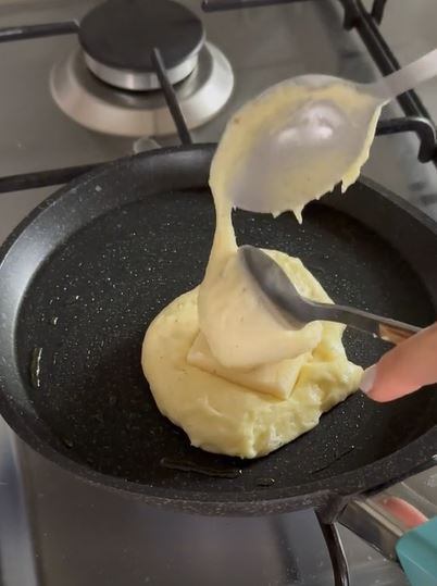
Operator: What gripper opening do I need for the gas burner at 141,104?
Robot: about 10.9cm
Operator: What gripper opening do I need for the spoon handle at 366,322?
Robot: about 0.8cm
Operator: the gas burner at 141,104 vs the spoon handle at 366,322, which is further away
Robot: the gas burner
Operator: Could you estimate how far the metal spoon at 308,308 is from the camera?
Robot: about 59.6cm
